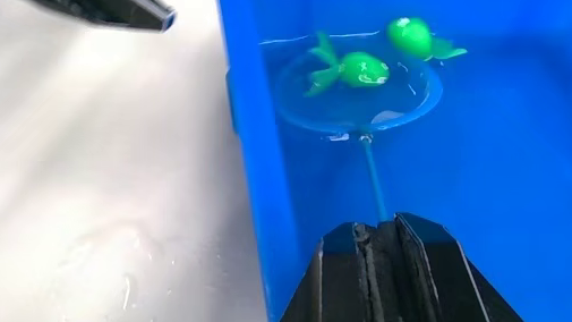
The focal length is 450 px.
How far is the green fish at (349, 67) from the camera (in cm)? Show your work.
Actual size ≈ 3.0 cm
Edges: (326, 65), (389, 71)
Size in the image = √((389 - 326)² + (71 - 65)²) = 63 px
Distance = focal length × actual size / size in the image = 450 × 3.0 / 63 = 21.4 cm
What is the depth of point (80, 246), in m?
0.198
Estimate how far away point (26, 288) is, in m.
0.187
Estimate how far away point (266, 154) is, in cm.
12.3
